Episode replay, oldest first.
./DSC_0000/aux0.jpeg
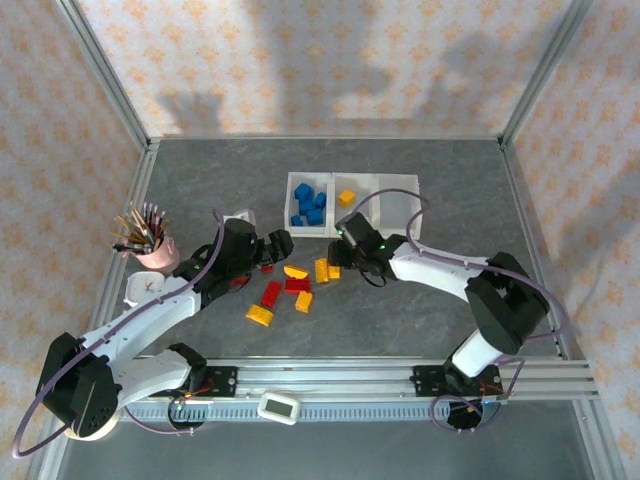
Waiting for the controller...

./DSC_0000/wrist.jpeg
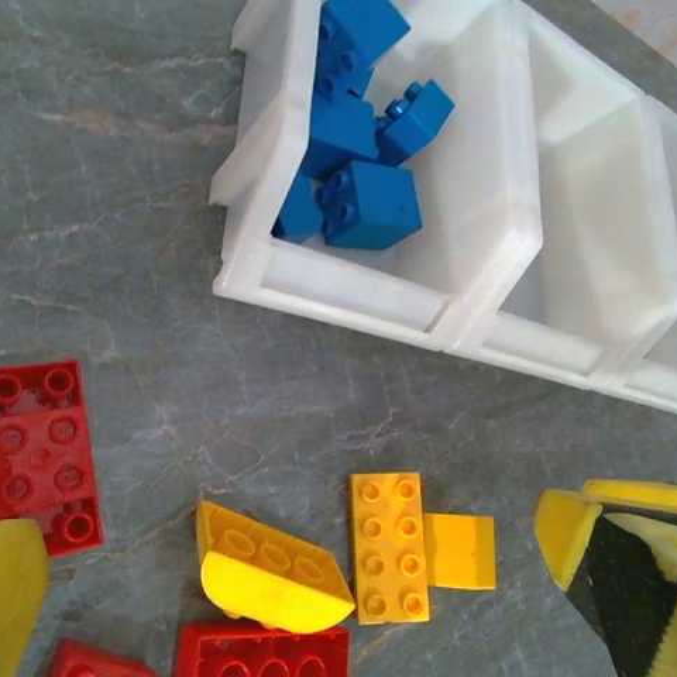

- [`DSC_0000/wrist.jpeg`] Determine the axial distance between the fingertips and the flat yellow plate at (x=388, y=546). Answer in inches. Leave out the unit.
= 4.4
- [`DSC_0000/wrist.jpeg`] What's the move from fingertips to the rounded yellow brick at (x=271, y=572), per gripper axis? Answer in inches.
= left 0.6, down 3.4, forward 2.8
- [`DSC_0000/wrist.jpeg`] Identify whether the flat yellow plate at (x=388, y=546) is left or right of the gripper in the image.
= right
